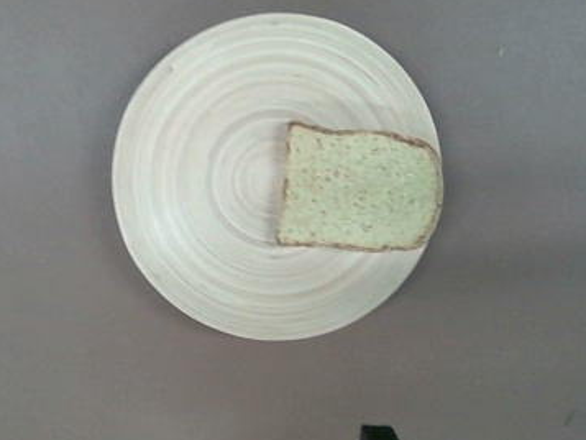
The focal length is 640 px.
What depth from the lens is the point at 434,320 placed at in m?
0.662

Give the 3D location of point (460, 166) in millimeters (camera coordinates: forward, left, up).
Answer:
(643, -160, 52)

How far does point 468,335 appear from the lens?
26.27 inches

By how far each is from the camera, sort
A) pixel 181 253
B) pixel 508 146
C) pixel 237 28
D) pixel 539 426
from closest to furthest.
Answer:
1. pixel 237 28
2. pixel 181 253
3. pixel 508 146
4. pixel 539 426

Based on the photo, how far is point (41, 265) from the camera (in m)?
0.612

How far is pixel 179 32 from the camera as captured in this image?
1.962ft

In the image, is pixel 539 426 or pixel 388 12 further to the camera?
pixel 539 426

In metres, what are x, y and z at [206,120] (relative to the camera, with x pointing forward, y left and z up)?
(0.594, 0.083, 0.094)

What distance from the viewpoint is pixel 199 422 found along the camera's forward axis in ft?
2.140

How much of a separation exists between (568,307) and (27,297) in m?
0.544

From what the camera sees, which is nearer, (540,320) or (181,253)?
(181,253)

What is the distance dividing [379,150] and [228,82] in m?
0.151

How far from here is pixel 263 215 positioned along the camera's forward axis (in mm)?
619

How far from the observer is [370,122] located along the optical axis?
60.0 centimetres

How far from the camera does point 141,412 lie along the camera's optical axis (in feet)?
2.114

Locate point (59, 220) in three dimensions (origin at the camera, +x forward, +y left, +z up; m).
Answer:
(0.609, 0.231, -0.001)

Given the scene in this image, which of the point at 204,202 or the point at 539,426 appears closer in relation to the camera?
the point at 204,202

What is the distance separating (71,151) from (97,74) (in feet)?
0.259

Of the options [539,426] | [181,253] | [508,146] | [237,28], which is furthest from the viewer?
[539,426]

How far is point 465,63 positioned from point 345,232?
200 millimetres

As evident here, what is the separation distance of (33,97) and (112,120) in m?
0.079

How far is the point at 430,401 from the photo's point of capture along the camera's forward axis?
67.3 centimetres

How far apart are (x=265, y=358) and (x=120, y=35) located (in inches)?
13.80
